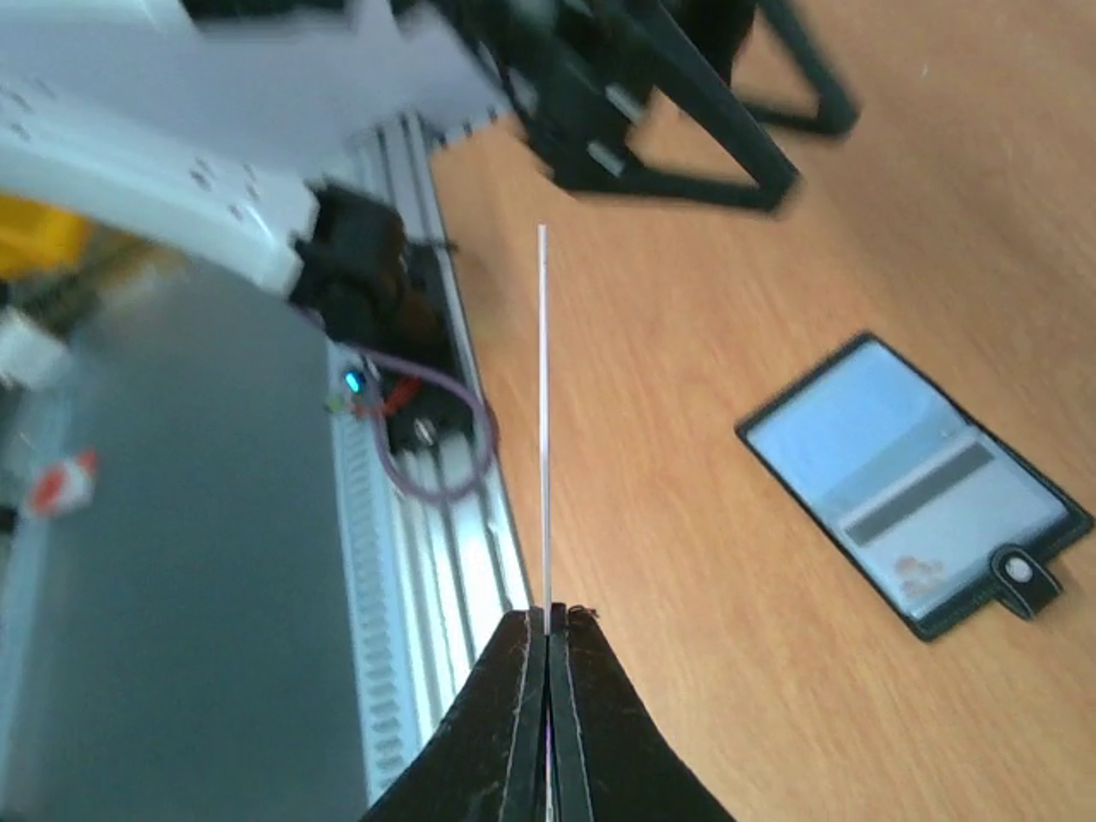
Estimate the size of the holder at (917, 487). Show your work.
Real size ≈ 17.0 cm
Edge pixels: (817, 368), (1037, 613)
Apparent size = √((1037 − 817)² + (613 − 368)²) = 329 px
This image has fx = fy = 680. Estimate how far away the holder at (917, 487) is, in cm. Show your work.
Distance = focal length × real size ÷ apparent size = 680 × 17.0 ÷ 329 = 35.1 cm
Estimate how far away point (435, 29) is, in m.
0.654
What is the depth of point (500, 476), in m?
0.476
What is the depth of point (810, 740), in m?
0.335
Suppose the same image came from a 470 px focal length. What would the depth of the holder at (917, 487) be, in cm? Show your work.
Distance = focal length × real size ÷ apparent size = 470 × 17.0 ÷ 329 = 24.3 cm
